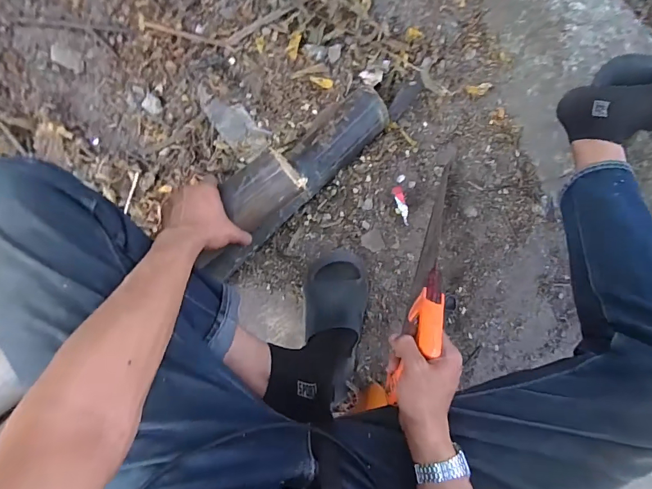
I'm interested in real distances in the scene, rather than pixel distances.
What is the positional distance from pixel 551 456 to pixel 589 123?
54.2 cm

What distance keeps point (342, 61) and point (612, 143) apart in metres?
0.511

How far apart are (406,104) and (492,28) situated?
0.815ft

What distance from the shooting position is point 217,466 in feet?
1.332

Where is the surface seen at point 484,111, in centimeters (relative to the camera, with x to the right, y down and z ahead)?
(34.6, -28.9, 81.2)

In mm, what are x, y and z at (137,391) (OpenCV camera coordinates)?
(-159, 126, 346)

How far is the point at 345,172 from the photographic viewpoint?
759 millimetres

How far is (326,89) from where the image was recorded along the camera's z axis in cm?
75.7

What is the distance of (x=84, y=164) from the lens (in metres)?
0.703

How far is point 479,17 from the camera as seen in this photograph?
2.568ft

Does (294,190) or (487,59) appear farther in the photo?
(487,59)

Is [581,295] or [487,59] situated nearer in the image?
[581,295]

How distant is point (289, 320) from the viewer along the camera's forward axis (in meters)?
0.768

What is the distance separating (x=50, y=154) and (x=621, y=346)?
904 millimetres

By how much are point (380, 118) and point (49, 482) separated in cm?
65.8

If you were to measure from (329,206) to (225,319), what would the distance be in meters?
0.306

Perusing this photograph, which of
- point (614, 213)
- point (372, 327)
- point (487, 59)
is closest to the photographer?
point (614, 213)

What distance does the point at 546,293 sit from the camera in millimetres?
784

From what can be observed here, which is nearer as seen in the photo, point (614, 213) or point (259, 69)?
point (614, 213)

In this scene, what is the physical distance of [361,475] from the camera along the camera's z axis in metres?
0.418

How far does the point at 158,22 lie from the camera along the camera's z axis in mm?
706

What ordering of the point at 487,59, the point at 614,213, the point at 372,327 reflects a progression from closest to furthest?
the point at 614,213, the point at 372,327, the point at 487,59

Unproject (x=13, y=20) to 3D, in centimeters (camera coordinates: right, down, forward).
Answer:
(-50.2, -36.3, 67.5)
